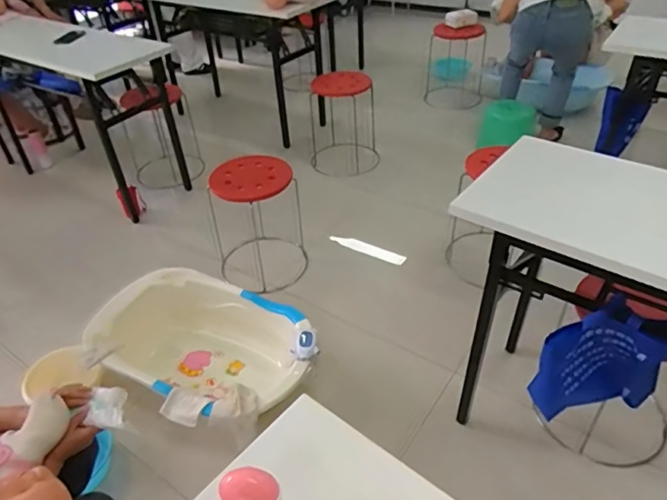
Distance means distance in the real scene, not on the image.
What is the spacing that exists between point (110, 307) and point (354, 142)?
158.0 centimetres

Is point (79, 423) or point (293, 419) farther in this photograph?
point (79, 423)

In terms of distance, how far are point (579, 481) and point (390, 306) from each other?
2.647ft

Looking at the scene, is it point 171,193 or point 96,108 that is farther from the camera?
point 171,193

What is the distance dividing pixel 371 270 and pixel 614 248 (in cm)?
101.6

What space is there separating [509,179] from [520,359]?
706 mm

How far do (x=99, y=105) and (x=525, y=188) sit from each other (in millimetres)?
1736

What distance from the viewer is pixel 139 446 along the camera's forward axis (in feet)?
4.87

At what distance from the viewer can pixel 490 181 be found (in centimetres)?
121.3

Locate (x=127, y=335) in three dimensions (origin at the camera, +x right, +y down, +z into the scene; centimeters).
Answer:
(-67.4, 28.0, 164.5)

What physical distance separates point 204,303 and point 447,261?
0.97 meters

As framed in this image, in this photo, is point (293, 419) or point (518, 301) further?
point (518, 301)

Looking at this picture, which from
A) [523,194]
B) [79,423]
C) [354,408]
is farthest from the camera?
[354,408]

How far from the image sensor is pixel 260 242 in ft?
6.92

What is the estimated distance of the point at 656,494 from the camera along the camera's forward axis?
53.65 inches

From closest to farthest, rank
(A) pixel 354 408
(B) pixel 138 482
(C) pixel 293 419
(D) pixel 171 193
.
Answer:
(C) pixel 293 419 < (B) pixel 138 482 < (A) pixel 354 408 < (D) pixel 171 193

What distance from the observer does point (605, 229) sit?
1.16 m

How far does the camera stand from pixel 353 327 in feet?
6.24

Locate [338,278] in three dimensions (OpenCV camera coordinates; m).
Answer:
(0.016, 0.115, 2.037)

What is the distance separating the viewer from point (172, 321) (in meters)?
1.71

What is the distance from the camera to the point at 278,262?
2.07 m

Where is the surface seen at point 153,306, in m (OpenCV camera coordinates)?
(-0.603, 0.190, 1.689)

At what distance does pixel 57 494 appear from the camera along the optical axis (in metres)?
0.85
